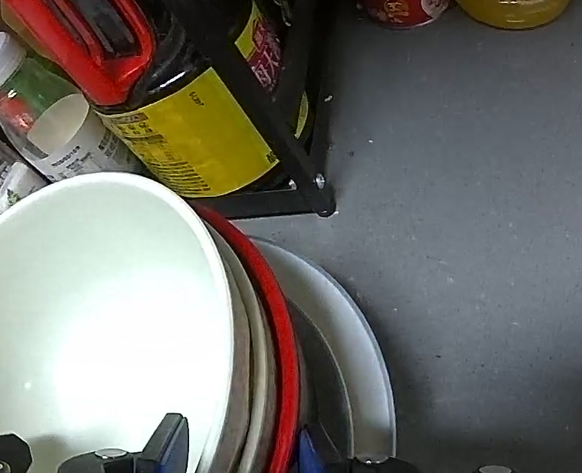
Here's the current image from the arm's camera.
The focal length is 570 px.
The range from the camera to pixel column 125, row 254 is 191mm.
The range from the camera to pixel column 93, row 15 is 225mm.
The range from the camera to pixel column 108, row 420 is 192mm.
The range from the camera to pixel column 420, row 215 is 287mm.
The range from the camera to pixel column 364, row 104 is 338mm.
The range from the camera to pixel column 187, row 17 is 196mm.
